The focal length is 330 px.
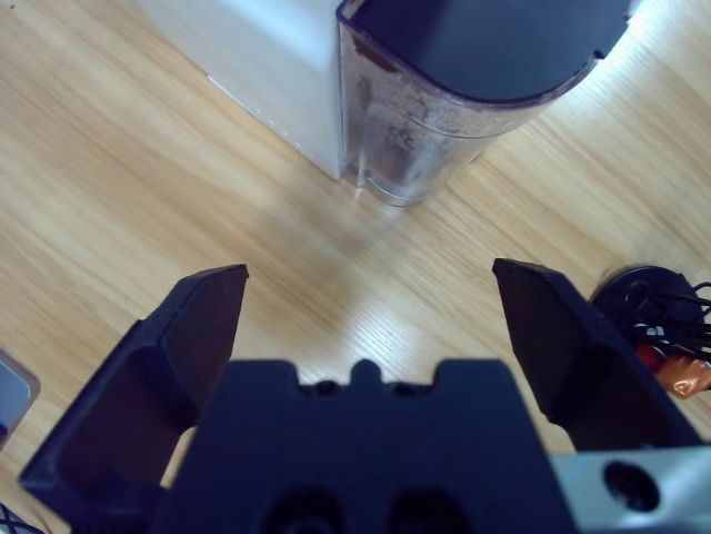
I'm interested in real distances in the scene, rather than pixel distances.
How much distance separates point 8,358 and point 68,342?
0.05 meters

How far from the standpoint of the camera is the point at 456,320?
0.27 meters

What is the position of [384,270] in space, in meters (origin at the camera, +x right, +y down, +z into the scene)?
(0.017, -0.010, 0.267)

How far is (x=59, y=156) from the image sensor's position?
248 mm

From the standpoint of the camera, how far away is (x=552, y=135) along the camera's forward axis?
0.888 ft

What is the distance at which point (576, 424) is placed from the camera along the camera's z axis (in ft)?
0.27

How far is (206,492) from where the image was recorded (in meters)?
0.04

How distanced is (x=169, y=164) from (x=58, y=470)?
25.8 cm

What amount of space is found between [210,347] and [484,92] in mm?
109

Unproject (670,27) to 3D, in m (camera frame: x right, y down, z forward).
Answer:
(0.269, -0.225, 0.272)

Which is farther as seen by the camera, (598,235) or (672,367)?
(598,235)

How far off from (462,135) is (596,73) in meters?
0.25

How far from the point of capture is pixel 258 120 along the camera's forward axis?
257mm

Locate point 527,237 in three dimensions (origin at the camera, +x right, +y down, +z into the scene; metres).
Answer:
(0.135, -0.038, 0.273)

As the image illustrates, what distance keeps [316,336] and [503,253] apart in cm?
16.9

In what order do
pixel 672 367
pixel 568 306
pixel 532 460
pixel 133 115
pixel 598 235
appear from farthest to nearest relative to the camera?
pixel 598 235 → pixel 133 115 → pixel 672 367 → pixel 568 306 → pixel 532 460

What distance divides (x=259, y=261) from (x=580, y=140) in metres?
0.28

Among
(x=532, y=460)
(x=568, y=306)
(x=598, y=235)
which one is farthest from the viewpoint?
(x=598, y=235)

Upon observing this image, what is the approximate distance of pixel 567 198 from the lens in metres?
0.27

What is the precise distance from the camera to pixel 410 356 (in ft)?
0.89

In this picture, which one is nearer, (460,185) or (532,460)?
(532,460)

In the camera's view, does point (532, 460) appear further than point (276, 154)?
No

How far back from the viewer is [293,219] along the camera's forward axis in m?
0.26
